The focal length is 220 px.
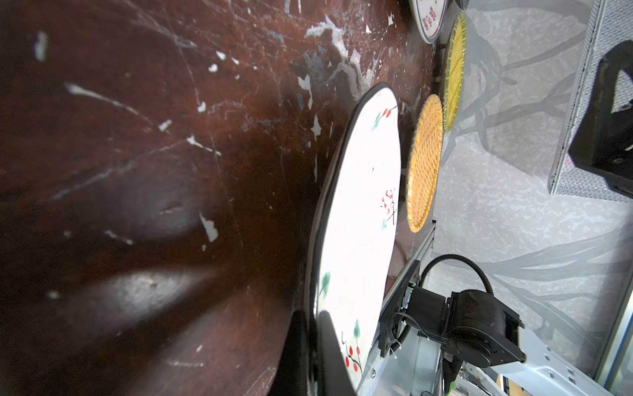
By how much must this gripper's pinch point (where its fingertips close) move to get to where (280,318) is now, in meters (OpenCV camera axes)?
(-0.022, 0.020, 0.042)

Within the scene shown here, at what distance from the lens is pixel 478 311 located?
1.032 ft

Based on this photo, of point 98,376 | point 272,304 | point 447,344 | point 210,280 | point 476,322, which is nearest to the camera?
point 98,376

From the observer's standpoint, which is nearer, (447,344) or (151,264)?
(151,264)

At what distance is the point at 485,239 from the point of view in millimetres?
575

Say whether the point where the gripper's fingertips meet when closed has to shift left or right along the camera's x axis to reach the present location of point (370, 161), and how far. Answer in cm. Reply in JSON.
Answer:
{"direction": "right", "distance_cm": 4.3}

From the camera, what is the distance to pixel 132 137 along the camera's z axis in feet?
0.22

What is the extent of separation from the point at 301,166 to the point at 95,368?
0.11 metres

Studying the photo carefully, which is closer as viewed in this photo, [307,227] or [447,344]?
[307,227]

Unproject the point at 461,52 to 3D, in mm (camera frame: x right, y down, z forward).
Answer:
(287, -266, 435)

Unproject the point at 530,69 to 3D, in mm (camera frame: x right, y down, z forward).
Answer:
(459, -255, 472)

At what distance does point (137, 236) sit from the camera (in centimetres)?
7.2

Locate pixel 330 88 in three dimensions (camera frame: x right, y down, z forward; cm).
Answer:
(1.0, -6.6, 14.4)

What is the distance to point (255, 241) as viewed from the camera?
11.2 centimetres

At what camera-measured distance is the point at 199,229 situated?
0.290 ft

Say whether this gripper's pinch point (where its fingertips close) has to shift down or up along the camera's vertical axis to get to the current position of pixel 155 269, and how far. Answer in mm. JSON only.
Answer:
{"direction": "up", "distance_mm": 27}

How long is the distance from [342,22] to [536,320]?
765mm

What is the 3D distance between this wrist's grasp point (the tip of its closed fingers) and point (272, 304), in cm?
4.4

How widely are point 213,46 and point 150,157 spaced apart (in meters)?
0.04

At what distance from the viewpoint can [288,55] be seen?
11.1 cm

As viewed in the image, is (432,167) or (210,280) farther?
(432,167)

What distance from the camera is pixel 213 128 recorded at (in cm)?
8.7

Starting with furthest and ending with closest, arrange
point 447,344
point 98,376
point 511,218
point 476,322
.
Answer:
point 511,218 → point 447,344 → point 476,322 → point 98,376

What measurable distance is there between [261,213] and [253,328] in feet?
0.20

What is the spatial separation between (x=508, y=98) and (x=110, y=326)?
27.76 inches

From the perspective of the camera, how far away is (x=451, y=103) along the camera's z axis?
0.46 m
